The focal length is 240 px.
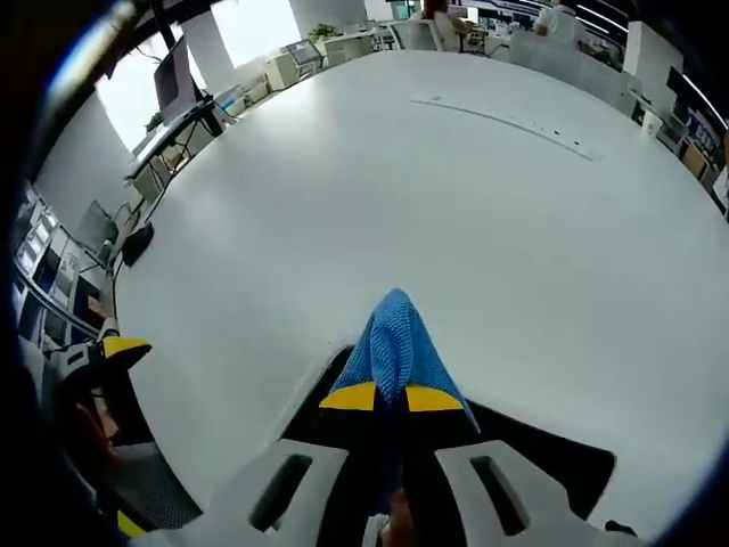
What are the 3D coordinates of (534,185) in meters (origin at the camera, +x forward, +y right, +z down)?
(0.190, 0.157, -0.093)

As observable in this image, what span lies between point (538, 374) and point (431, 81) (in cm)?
53.4

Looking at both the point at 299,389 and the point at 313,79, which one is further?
the point at 313,79

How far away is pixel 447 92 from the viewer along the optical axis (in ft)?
1.061

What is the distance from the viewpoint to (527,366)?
121 mm

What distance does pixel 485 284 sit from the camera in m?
0.152

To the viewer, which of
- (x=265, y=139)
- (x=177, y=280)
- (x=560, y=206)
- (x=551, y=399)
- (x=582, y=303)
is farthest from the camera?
(x=265, y=139)

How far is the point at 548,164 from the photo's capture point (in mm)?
203

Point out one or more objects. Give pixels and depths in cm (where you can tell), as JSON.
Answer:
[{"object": "blue cloth", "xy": [392, 336], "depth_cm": 10.6}, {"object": "mirror", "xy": [547, 449]}]

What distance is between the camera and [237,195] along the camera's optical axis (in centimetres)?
25.5

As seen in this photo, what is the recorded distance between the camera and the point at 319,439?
6.1cm

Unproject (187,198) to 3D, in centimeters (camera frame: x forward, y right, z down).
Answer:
(29.8, -32.9, -13.7)

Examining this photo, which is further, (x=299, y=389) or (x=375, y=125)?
(x=375, y=125)

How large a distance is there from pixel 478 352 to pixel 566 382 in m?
0.070

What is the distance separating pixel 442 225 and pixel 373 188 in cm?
7.6

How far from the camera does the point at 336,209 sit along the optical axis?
0.206m

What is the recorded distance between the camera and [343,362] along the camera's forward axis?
0.138 m

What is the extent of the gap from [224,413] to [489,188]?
293 mm
